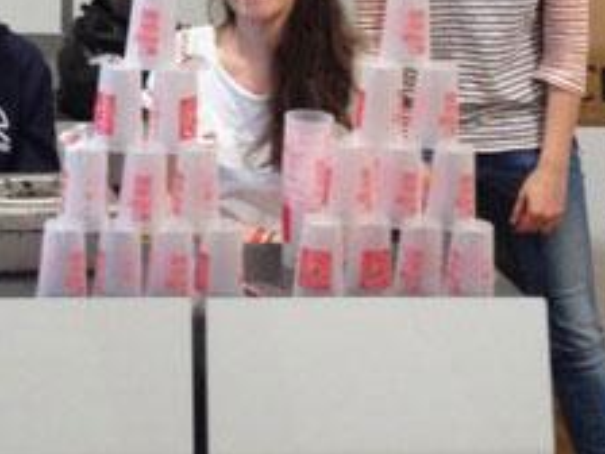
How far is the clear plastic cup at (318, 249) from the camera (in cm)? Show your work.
Opposite edges: (318, 212), (318, 296)
True size: about 11.8 cm
Apparent size = 296 - 212 = 84 px
Focal length: about 1690 px
Distance from the camera = focal length * true size / apparent size = 1690 * 11.8 / 84 = 237.4 cm
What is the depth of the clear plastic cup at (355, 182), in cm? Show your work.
Opposite edges: (356, 132), (350, 220)
True size: about 12.5 cm
Apparent size = sqrt((356 - 350)^2 + (220 - 132)^2) = 88 px
Distance from the camera = focal length * true size / apparent size = 1690 * 12.5 / 88 = 240.1 cm
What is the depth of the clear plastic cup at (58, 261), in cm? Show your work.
Opposite edges: (62, 216), (61, 297)
True size: about 11.2 cm
Apparent size = sqrt((62 - 61)^2 + (297 - 216)^2) = 81 px
Distance from the camera = focal length * true size / apparent size = 1690 * 11.2 / 81 = 233.7 cm
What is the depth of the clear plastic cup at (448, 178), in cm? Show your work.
Opposite edges: (449, 140), (449, 225)
True size: about 12.2 cm
Apparent size = 225 - 140 = 85 px
Distance from the camera = focal length * true size / apparent size = 1690 * 12.2 / 85 = 242.6 cm
